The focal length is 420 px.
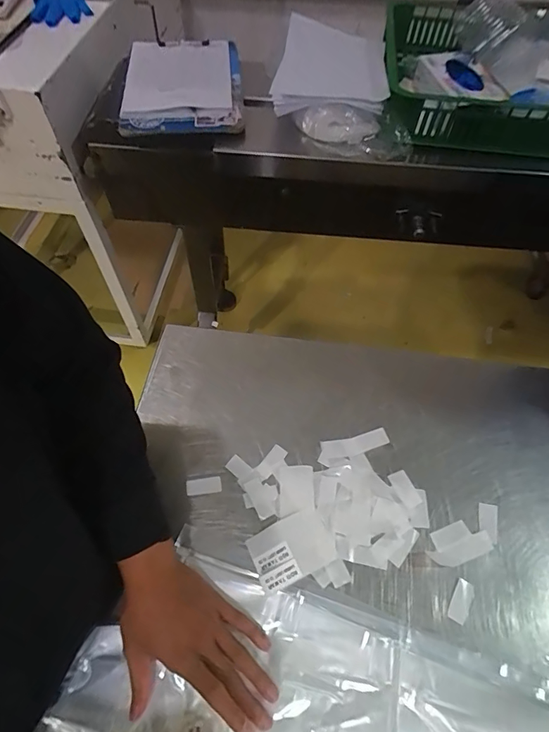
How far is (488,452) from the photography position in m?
0.529

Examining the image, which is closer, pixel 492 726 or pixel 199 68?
pixel 492 726

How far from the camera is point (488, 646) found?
0.422 metres

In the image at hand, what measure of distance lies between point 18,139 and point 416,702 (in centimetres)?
106.4

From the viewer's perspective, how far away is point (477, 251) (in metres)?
1.421

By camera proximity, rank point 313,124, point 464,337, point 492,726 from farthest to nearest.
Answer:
point 464,337, point 313,124, point 492,726

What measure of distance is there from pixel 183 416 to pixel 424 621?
0.361 meters

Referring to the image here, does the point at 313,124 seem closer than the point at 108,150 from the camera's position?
Yes

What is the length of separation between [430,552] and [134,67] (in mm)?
999

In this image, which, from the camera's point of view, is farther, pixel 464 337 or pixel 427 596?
pixel 464 337

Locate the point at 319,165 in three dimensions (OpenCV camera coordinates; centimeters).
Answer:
(8.9, -39.2, 81.2)

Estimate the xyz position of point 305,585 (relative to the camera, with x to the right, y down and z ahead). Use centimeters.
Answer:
(3.4, 23.6, 44.9)

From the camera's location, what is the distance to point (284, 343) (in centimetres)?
62.0

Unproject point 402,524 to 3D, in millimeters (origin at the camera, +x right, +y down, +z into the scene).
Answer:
(148, 183, 482)

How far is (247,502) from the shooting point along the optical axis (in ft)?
1.626

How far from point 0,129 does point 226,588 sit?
906mm

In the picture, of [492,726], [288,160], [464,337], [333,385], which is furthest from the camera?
[464,337]

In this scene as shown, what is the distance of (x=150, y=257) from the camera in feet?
5.264

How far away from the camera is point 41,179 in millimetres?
899

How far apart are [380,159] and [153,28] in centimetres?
73.6

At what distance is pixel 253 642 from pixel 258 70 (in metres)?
1.071

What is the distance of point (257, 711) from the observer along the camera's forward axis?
37.4 centimetres

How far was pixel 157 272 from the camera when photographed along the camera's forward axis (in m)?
1.631
